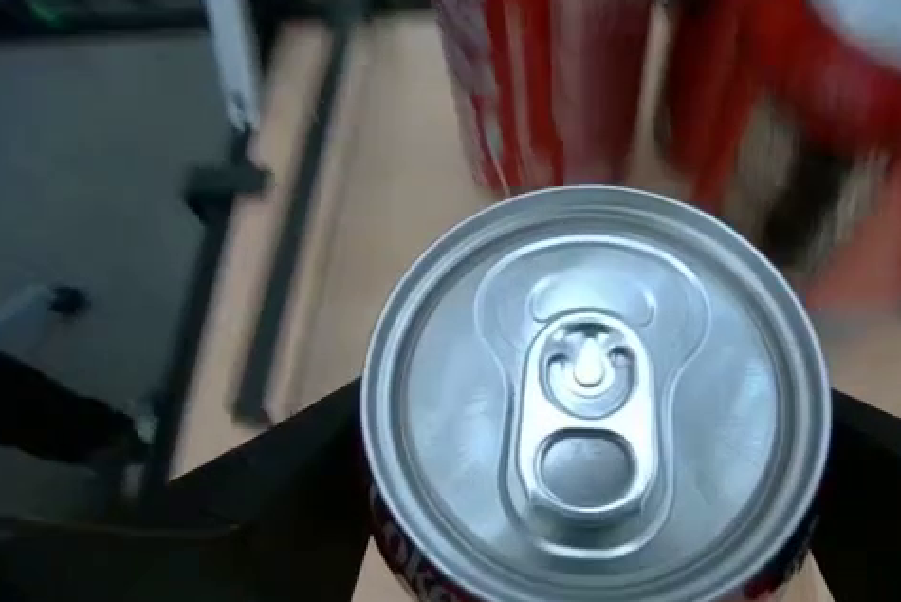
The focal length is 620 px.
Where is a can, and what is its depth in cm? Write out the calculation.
Location: (598, 401)
Edges: (363, 407), (829, 404)
Size in pixels = √((829 - 363)² + (407 - 404)²) = 466 px
True size ≈ 6.1 cm
Distance = focal length · true size / size in pixels = 620 · 6.1 / 466 = 8.1 cm
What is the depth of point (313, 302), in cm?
22.6
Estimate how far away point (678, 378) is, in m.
0.082
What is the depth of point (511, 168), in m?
0.201
